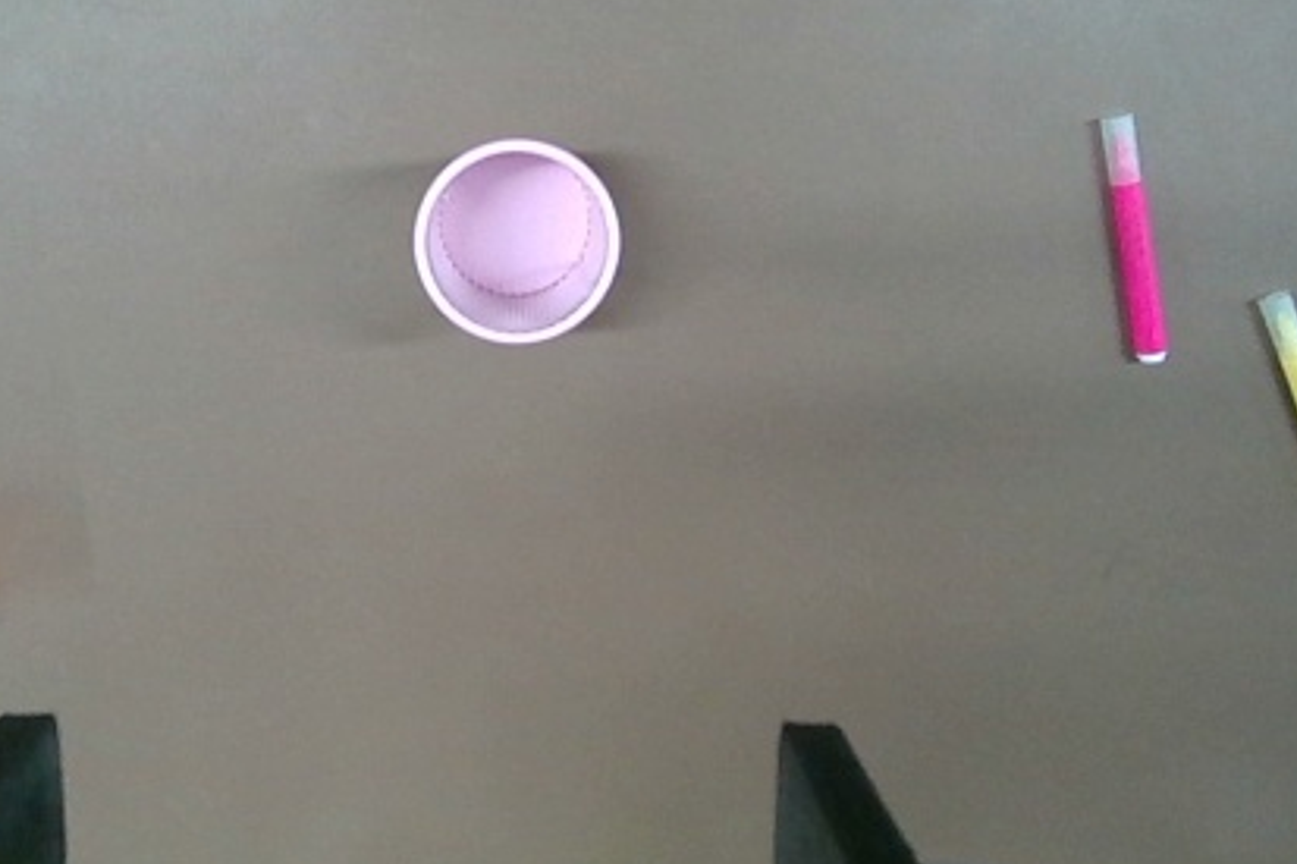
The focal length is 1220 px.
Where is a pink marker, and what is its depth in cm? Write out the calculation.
Pixel: (1119, 130)
Opposite edges: (1117, 118), (1152, 364)
Apparent size = sqrt((1152 - 1117)^2 + (364 - 118)^2) = 248 px
True size ≈ 13.0 cm
Distance from the camera = focal length * true size / apparent size = 1220 * 13.0 / 248 = 64.0 cm
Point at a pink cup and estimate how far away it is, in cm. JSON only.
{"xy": [519, 224], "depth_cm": 62.4}
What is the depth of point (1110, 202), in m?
0.630
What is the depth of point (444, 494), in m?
0.662
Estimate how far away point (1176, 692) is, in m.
0.682
